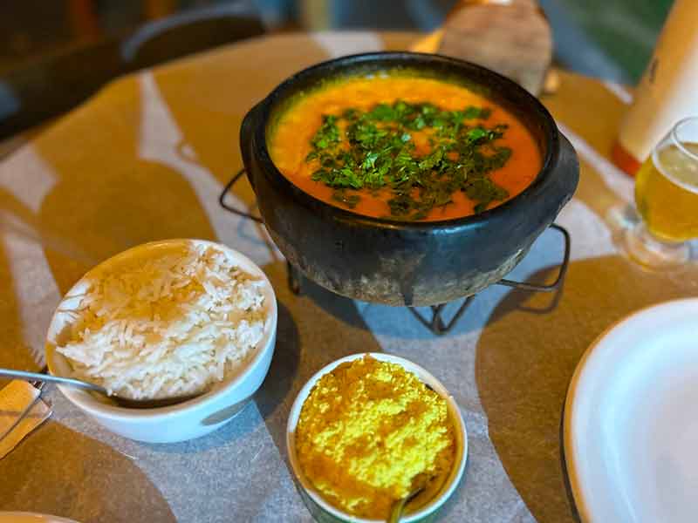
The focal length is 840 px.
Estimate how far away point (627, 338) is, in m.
0.575
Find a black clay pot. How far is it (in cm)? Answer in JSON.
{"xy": [407, 243], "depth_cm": 49.9}
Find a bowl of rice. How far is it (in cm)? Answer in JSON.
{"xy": [167, 337], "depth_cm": 52.6}
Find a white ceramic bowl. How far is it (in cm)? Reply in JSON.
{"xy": [182, 412], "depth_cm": 49.9}
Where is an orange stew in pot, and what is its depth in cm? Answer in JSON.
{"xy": [404, 147], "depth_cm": 60.2}
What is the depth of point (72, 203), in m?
0.735
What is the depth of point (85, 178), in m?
0.761
